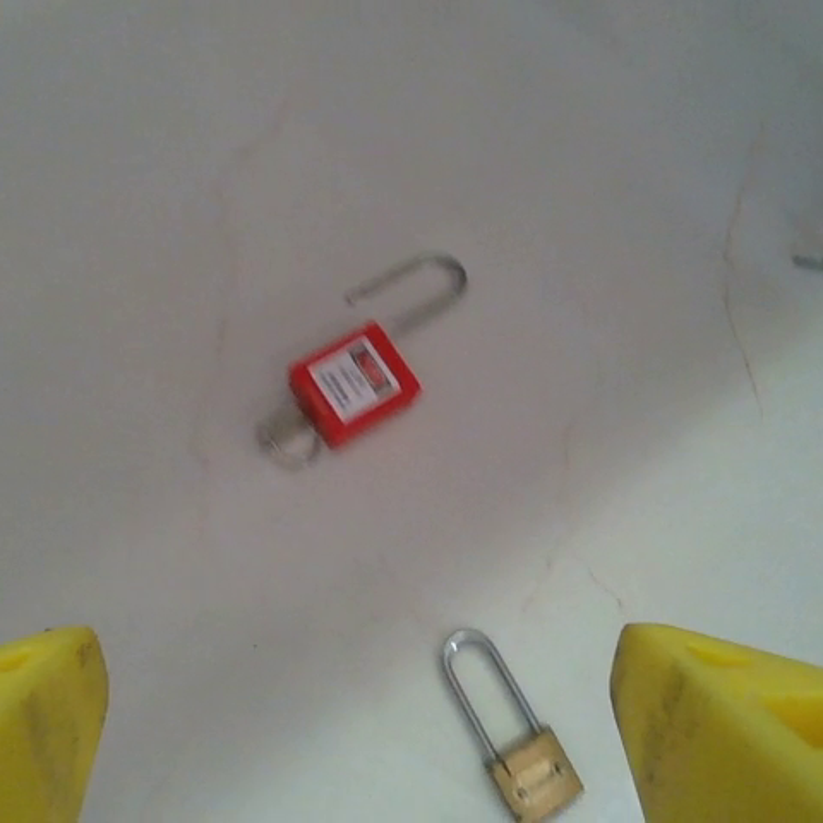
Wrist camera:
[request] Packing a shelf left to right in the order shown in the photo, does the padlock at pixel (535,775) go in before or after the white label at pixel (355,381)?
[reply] after
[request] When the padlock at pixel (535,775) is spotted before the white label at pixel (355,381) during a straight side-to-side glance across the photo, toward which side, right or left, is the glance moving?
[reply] left
